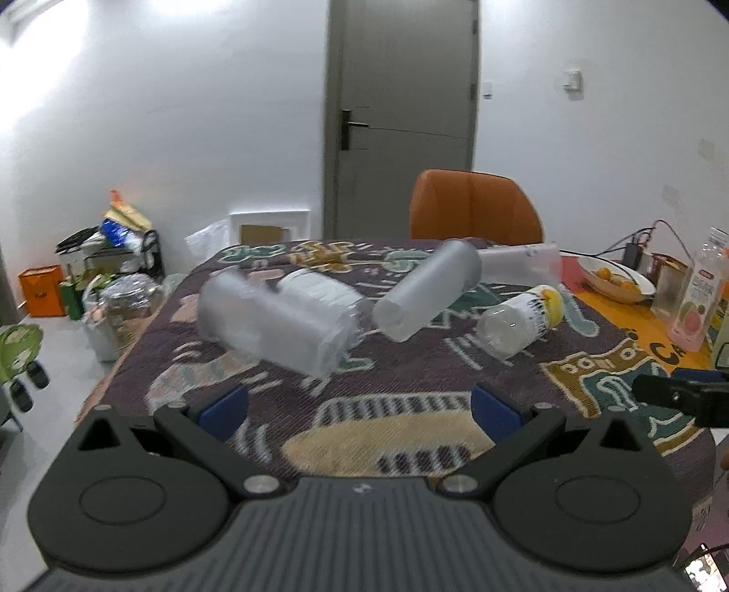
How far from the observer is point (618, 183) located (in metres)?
0.823

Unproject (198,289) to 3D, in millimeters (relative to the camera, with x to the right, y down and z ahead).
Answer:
(-253, -23, 484)

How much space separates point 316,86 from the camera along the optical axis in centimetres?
149.2

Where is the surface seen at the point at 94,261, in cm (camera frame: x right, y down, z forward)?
(-159.7, -25.9, 154.8)

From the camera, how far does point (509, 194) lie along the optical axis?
38.39 inches

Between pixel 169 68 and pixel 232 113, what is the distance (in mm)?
496

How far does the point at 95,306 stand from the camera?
1269mm

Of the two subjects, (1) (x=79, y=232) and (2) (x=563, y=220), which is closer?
(2) (x=563, y=220)

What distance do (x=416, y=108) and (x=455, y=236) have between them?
1.089m

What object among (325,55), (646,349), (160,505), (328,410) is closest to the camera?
(160,505)

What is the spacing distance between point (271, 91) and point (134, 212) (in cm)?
100.2

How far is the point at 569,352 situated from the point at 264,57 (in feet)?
6.039

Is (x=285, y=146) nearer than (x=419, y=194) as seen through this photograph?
No

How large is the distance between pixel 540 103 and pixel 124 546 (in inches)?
64.13

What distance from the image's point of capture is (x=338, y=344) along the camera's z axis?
12.62 inches

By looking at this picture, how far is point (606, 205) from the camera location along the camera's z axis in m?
0.899

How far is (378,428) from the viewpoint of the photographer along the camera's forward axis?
27.2 cm

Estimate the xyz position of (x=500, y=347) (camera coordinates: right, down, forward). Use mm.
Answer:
(156, 48, 360)

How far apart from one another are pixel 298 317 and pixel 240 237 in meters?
1.605

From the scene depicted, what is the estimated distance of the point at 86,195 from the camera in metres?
1.464

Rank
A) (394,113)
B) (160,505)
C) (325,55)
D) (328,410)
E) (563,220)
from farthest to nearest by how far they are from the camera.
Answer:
1. (394,113)
2. (325,55)
3. (563,220)
4. (328,410)
5. (160,505)

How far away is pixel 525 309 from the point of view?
351mm

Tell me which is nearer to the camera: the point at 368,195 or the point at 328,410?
the point at 328,410
